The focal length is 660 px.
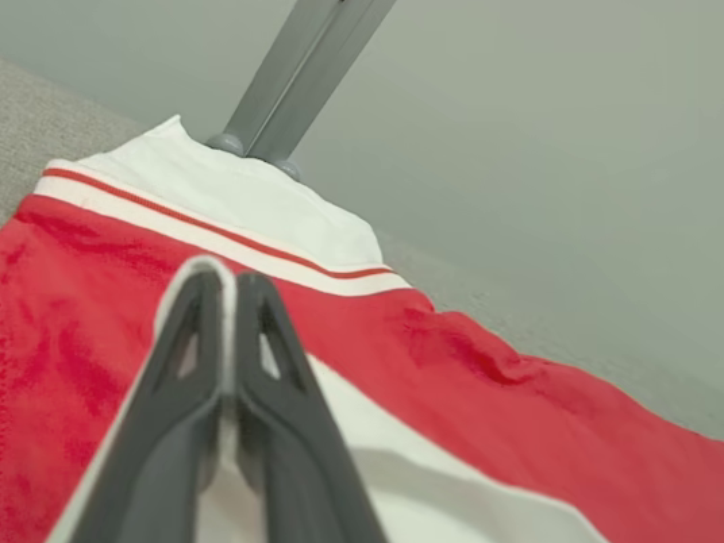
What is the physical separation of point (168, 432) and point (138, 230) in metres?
0.15

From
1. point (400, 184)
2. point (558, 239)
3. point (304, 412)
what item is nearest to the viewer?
point (304, 412)

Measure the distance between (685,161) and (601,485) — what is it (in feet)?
1.78

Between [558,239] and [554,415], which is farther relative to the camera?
[558,239]

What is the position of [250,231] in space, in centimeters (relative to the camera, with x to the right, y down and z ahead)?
(-4.3, -1.6, 25.5)

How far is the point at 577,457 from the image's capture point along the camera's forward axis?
11.42 inches

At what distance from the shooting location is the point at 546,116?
2.220 ft

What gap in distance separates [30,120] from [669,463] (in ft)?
1.06

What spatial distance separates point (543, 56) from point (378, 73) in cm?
14.6

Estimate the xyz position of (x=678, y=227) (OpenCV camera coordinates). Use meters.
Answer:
(0.332, -0.048, 0.792)

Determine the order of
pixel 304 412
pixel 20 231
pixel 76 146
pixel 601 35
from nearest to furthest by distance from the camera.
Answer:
pixel 304 412, pixel 20 231, pixel 76 146, pixel 601 35

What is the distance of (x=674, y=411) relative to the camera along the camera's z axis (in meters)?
0.40

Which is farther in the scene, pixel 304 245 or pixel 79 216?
pixel 304 245

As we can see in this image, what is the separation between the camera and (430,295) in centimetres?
33.2

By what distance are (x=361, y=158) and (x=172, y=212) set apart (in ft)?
1.52

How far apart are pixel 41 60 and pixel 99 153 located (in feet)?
1.27

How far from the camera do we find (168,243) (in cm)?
21.1

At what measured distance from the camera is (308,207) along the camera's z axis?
31.4cm

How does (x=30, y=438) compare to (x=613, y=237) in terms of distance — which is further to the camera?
(x=613, y=237)

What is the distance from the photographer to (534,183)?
0.72 meters

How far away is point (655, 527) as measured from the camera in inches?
11.36

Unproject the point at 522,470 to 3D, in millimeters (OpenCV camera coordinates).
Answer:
(56, 71, 256)

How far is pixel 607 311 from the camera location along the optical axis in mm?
857
